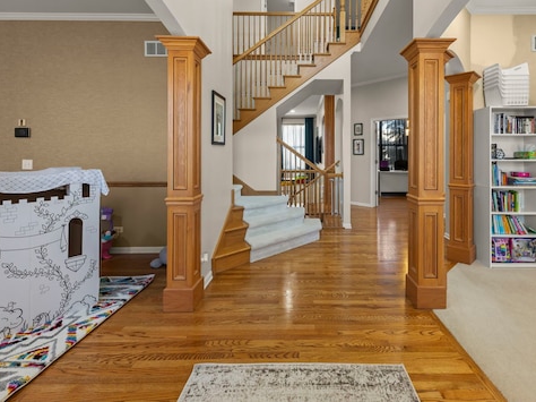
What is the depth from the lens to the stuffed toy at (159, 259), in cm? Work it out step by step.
Edge pixels: (166, 247), (150, 267)
Actual span parallel to the image plane ≈ 28.8 cm
Apparent span = √((166 - 150)² + (267 - 247)²) = 26 px
Focal length ≈ 320 px
Depth = focal length · actual span / apparent span = 320 · 28.8 / 26 = 354.5 cm
